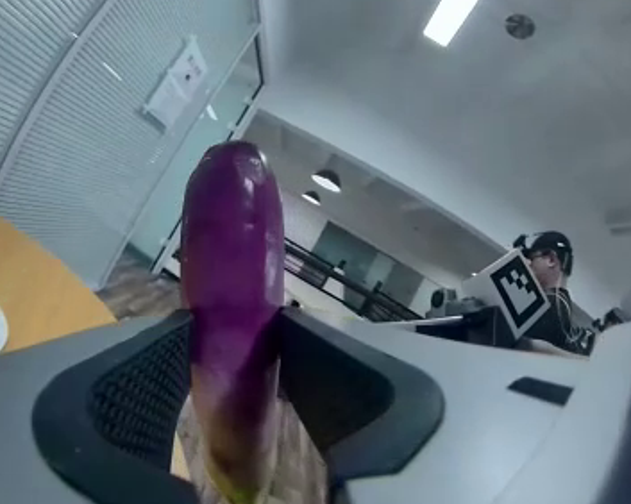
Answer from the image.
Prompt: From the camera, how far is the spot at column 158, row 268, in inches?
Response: Depth: 93.6 in.

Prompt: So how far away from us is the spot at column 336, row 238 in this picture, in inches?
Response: It's 191.1 in away.

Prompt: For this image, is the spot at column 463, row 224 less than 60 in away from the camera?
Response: no

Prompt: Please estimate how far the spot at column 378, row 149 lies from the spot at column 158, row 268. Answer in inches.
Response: That's roughly 100.4 in.

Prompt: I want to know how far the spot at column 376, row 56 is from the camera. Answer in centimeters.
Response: Somewhere near 223.6 cm.

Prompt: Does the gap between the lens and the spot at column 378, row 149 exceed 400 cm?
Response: no

